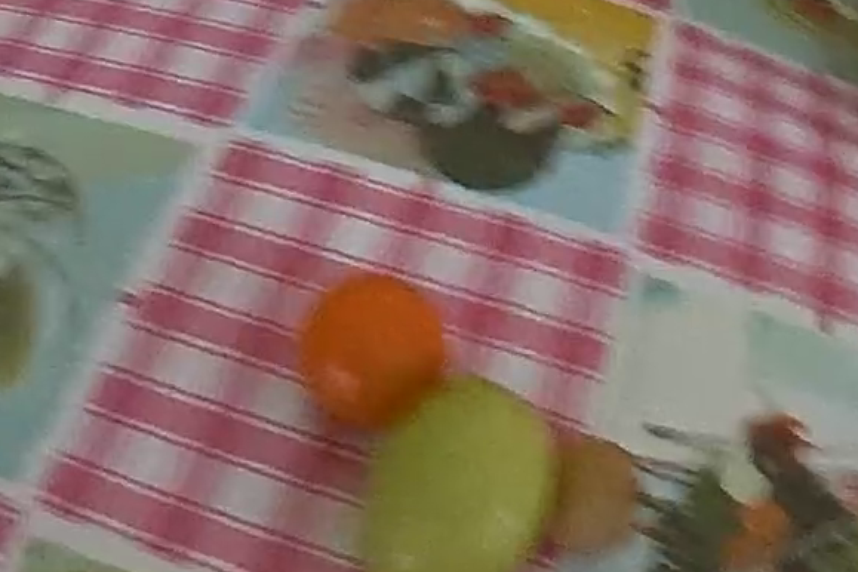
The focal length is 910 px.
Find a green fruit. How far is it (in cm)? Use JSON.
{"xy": [464, 483], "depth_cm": 18.8}
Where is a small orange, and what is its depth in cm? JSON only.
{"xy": [374, 335], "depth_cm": 20.9}
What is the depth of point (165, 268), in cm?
24.6
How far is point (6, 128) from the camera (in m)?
0.265
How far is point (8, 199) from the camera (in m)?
0.252
